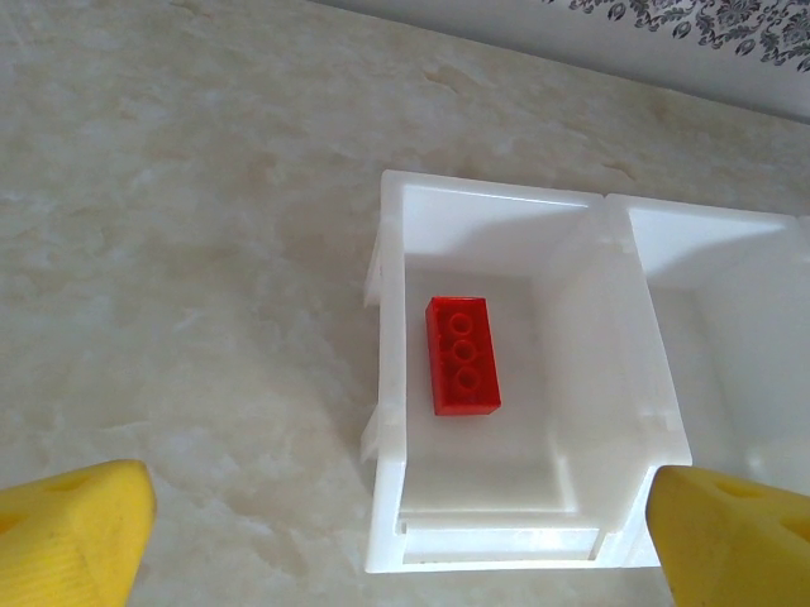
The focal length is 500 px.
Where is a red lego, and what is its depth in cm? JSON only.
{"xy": [460, 338], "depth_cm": 27.6}
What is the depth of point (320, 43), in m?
0.398
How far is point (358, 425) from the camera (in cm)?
26.9
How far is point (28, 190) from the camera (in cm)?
29.7
